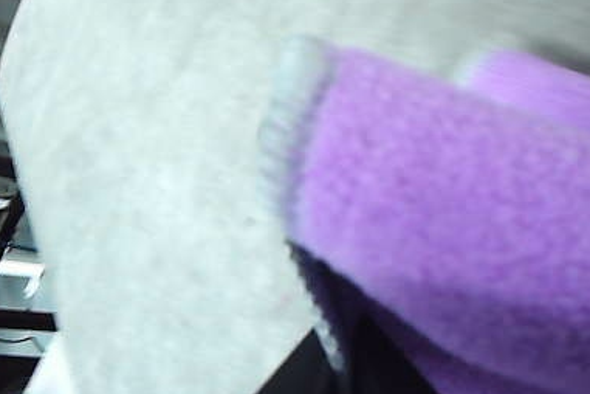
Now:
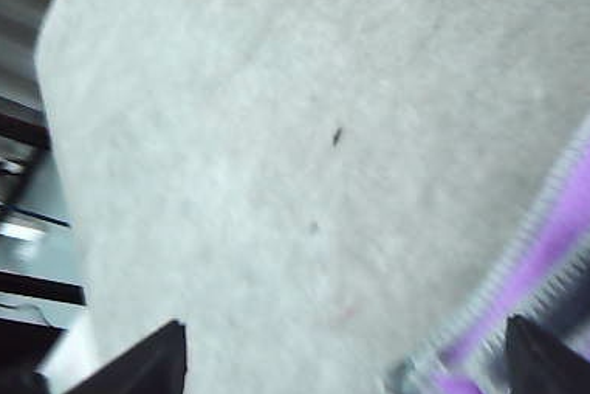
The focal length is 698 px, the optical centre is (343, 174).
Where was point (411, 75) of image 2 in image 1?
hidden
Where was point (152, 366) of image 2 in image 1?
on the gripper
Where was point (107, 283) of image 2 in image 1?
[74, 303]
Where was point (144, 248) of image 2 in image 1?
[105, 262]
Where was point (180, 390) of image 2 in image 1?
on the gripper
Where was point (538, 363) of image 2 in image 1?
on the gripper
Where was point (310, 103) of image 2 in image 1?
[238, 101]
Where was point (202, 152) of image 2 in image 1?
[148, 162]
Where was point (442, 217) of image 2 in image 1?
hidden
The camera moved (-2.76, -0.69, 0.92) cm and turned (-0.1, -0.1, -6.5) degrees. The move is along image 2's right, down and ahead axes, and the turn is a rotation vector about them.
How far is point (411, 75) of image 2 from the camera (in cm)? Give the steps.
Match in image 1: hidden, so can't triangulate
Depth by eye ≈ 25.6 cm
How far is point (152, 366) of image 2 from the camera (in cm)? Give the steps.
Match in image 1: it moves with the camera, so can't triangulate
Depth by eye ≈ 10.5 cm
